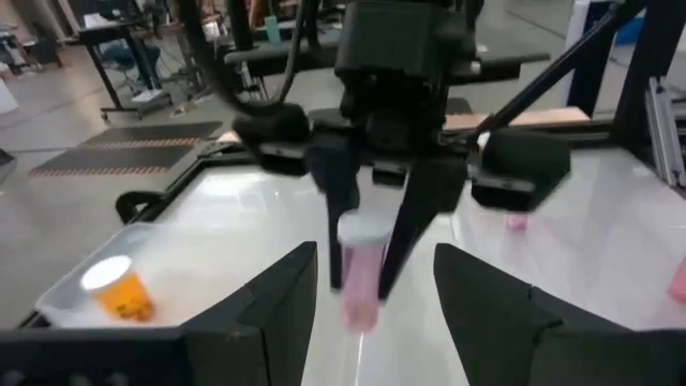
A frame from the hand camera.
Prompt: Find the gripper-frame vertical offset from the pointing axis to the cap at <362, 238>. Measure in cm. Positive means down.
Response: 2

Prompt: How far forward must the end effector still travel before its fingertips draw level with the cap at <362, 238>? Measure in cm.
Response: 5

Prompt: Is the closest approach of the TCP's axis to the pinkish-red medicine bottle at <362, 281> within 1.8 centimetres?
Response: No

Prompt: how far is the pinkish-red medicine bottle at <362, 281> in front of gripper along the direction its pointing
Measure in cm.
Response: 5

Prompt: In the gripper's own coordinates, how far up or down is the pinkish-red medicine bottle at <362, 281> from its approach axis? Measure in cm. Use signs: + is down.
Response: 5

